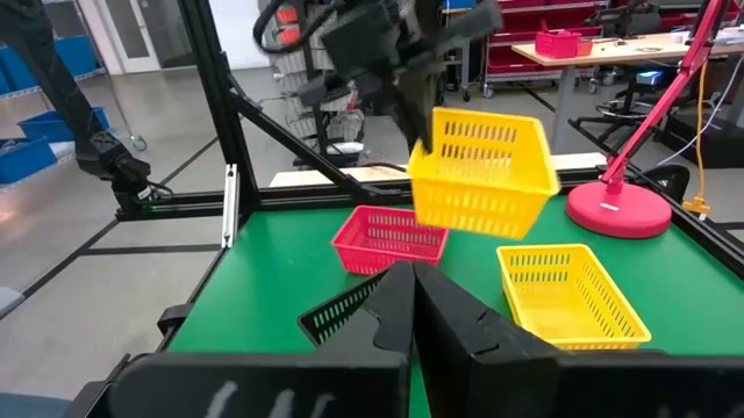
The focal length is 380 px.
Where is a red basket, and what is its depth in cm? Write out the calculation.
Location: (380, 238)
Edges: (335, 238), (443, 246)
Size in the image = √((443 - 335)² + (246 - 238)²) = 108 px
Actual size ≈ 15.5 cm
Distance = focal length × actual size / size in the image = 380 × 15.5 / 108 = 54.5 cm
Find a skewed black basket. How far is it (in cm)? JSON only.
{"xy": [329, 315], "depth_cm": 41.9}
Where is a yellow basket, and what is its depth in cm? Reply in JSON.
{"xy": [477, 137], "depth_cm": 39.7}
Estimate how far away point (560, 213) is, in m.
0.61
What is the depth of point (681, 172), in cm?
62.2
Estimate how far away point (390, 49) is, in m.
0.28
